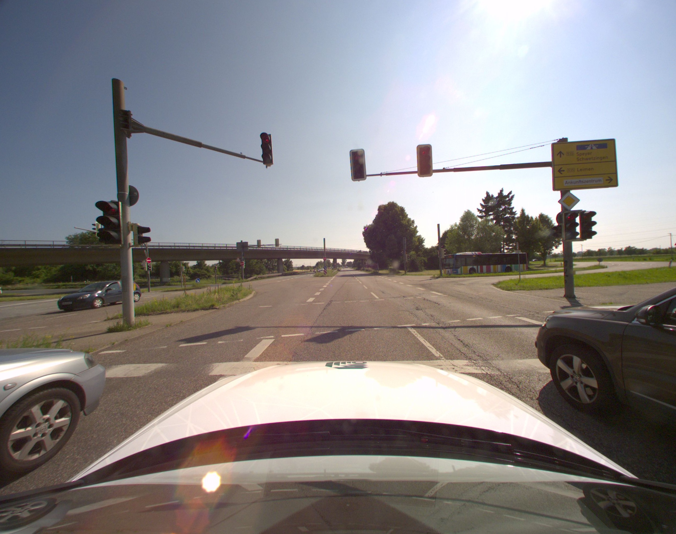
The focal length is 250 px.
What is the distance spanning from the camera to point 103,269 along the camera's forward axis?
218 feet

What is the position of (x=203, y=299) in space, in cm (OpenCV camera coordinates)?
(-595, 144, 1078)

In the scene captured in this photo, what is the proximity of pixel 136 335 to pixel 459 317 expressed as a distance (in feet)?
27.8

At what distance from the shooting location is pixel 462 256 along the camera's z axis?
32.7 m

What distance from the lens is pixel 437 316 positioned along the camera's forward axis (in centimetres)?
751

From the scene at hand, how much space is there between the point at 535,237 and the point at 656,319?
59.5 meters

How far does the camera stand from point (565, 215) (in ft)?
34.8

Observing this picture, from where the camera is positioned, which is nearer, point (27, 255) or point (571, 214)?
point (571, 214)

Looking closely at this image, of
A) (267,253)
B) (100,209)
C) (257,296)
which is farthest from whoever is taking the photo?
(267,253)

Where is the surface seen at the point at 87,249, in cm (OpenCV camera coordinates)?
(-3894, -234, 3861)

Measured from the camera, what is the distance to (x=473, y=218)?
4565cm

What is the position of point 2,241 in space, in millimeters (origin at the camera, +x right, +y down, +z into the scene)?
(-44503, -3100, 33110)

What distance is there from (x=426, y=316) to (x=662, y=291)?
228 inches

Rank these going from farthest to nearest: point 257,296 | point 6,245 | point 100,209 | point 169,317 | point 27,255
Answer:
1. point 27,255
2. point 6,245
3. point 257,296
4. point 169,317
5. point 100,209

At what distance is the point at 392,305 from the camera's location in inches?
385

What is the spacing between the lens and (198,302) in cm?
1031

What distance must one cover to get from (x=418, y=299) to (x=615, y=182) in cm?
942

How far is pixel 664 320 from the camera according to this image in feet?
6.41

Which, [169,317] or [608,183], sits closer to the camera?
[169,317]

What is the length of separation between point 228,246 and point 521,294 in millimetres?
55216

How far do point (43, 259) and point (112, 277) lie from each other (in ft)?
132

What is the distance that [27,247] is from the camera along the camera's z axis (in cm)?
3447

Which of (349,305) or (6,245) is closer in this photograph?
(349,305)
